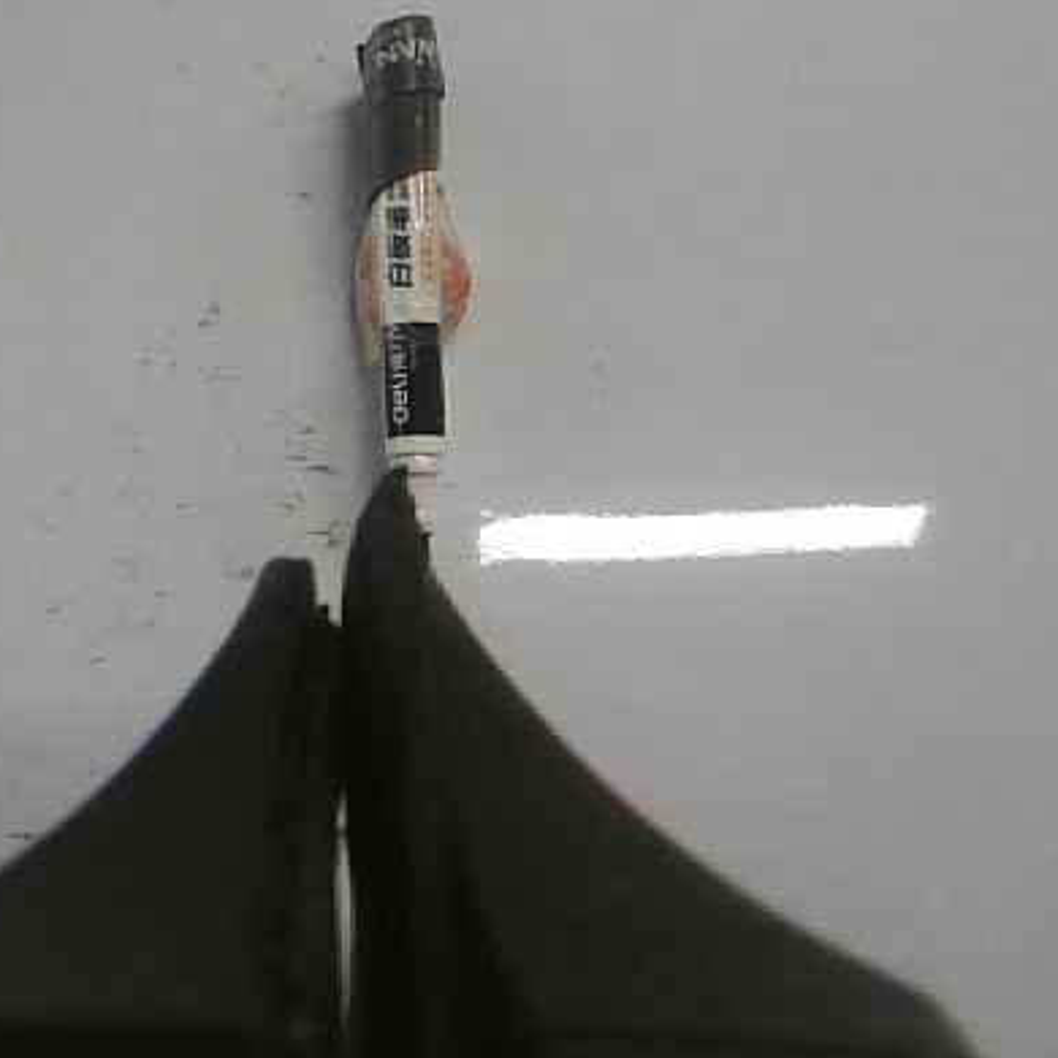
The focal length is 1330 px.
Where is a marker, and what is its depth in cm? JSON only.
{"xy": [413, 272], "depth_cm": 32.1}
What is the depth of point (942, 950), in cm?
31.1
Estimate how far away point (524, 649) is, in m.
0.33
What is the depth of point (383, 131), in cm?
33.2
